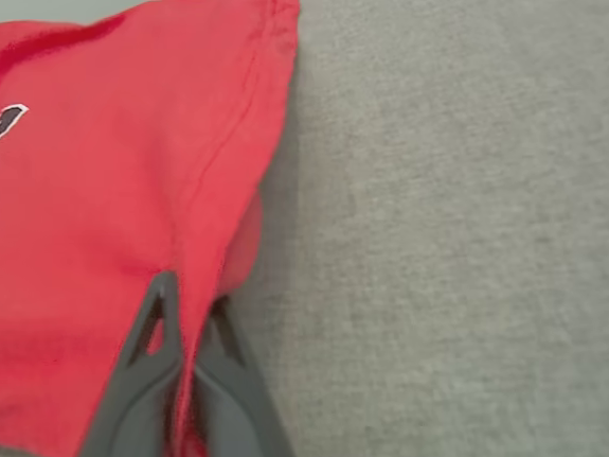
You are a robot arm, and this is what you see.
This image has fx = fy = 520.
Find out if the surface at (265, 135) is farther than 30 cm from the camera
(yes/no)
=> no
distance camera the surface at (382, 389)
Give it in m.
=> 0.12 m
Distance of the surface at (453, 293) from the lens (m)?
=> 0.14 m
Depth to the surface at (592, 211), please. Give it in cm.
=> 15 cm
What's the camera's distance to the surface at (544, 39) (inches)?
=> 8 in
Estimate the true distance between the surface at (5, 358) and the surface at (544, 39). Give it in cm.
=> 21 cm
